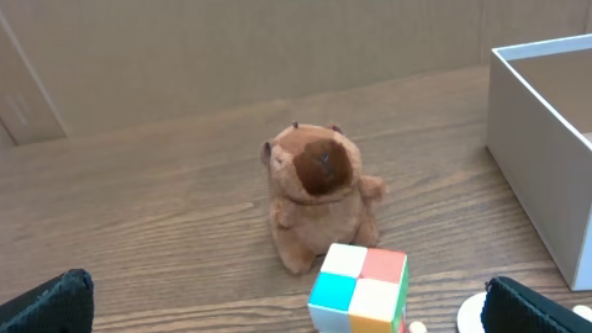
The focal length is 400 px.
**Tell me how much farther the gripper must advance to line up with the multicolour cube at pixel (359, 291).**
Along the tool axis, the multicolour cube at pixel (359, 291) sits beyond the tool tip by 10.0 cm.

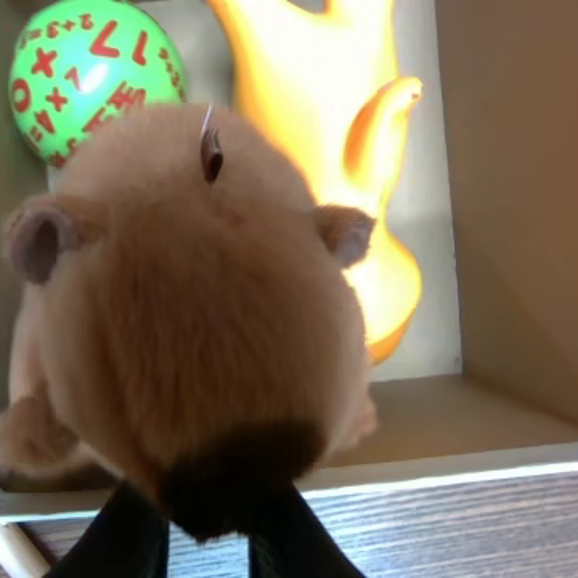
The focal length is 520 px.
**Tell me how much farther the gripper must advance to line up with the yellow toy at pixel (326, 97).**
Along the tool axis, the yellow toy at pixel (326, 97) sits beyond the tool tip by 11.3 cm.

